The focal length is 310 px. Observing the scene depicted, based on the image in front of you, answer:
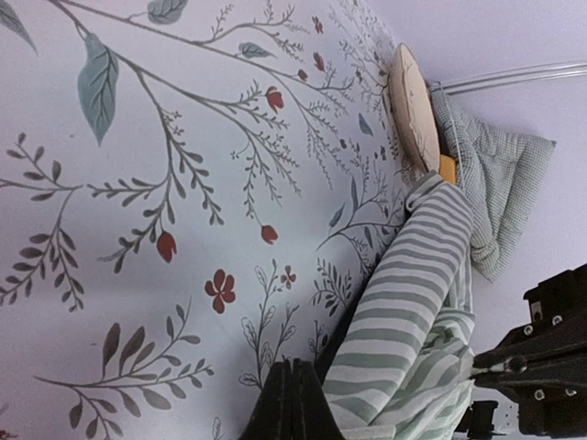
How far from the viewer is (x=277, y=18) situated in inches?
6.85

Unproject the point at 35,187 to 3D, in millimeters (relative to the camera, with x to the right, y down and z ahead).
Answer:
(-73, -8, 69)

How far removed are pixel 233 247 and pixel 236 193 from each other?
0.078ft

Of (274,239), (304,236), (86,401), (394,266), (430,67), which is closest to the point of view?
(86,401)

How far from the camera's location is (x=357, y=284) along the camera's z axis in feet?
0.741

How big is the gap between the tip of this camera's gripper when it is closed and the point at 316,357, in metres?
0.089

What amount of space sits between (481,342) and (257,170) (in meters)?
0.834

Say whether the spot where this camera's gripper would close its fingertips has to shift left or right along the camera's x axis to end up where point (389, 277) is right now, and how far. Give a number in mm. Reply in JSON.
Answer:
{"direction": "right", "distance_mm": 69}

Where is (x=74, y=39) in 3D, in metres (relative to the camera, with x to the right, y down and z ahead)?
(-0.073, -0.059, 0.077)

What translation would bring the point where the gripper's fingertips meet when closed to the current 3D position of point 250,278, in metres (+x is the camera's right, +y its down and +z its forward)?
(-0.018, -0.024, 0.044)

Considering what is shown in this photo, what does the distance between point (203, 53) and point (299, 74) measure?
0.080m

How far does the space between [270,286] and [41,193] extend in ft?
0.351

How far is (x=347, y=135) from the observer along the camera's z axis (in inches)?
9.24

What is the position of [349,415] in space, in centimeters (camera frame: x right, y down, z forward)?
(3.1, 10.3, 13.7)

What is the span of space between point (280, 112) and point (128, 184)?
9.9cm

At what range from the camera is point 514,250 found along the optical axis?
2.055 feet

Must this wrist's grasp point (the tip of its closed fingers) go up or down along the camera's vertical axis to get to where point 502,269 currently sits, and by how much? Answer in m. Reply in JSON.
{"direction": "down", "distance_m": 0.080}

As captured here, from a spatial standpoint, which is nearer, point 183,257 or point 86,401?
point 86,401

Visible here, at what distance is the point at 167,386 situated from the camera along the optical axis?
0.096 meters

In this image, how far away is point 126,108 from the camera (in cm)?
9.4

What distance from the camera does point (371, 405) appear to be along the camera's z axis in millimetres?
142

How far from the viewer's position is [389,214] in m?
0.298

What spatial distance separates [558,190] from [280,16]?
776 millimetres

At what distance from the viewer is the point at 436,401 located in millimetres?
160

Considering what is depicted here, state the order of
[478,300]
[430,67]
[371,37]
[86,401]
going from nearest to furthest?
[86,401], [371,37], [430,67], [478,300]

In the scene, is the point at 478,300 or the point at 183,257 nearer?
the point at 183,257
